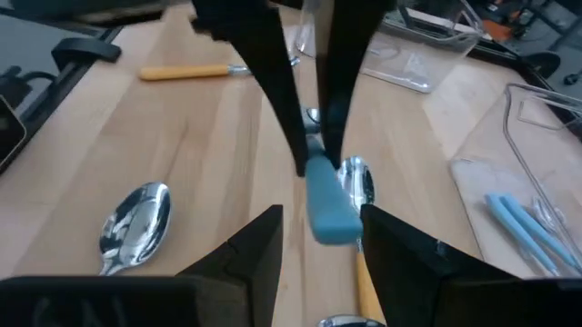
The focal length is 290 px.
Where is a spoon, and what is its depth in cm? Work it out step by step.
Position in the image: (136, 225)
Endpoints: (114, 213), (155, 250)
Apparent size = √((155 - 114)² + (250 - 213)²) = 55 px
Real size ≈ 3.9 cm
Depth = focal length · real size / apparent size = 290 · 3.9 / 55 = 20.6 cm
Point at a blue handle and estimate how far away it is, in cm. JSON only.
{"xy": [502, 213], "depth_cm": 29.9}
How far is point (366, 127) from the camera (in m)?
0.357
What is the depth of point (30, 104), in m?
0.243
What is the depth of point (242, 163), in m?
0.274
